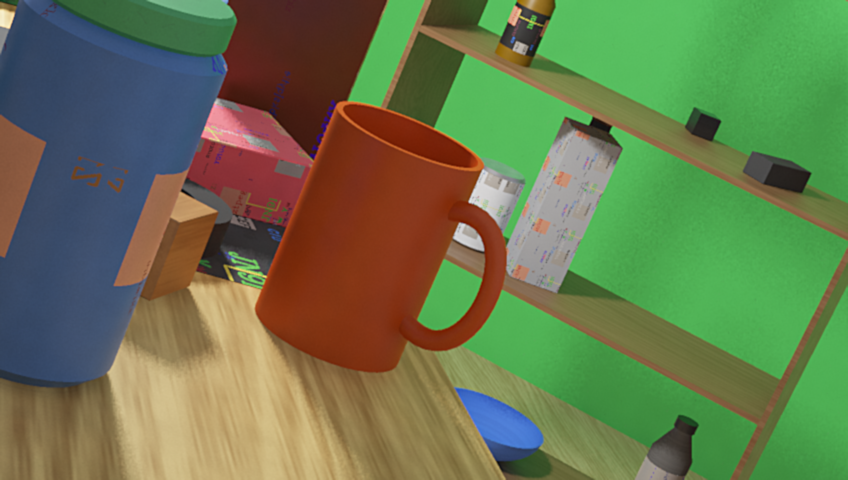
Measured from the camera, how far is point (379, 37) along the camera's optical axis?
353.8 centimetres

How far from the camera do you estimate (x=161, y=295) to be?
0.772 metres

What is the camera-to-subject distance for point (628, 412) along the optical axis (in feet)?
11.284

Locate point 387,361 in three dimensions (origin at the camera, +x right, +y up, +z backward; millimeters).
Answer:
(-17, -56, -796)

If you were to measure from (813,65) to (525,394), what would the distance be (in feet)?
2.774

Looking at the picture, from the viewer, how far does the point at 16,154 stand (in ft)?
1.995

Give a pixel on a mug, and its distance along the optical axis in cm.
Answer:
(377, 242), 76.5 cm

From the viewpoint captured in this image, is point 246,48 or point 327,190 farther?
point 246,48

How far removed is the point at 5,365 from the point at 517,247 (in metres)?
1.639

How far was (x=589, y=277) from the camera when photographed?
135.28 inches

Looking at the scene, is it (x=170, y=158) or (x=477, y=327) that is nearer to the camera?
(x=170, y=158)

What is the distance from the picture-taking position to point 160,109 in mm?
608

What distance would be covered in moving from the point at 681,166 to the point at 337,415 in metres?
2.676

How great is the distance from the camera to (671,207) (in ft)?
11.022

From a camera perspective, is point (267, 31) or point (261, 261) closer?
point (261, 261)

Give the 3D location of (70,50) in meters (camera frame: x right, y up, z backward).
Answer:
(-0.121, 0.065, -0.596)

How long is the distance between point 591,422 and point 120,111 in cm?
289.5

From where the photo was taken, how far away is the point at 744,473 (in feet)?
7.153
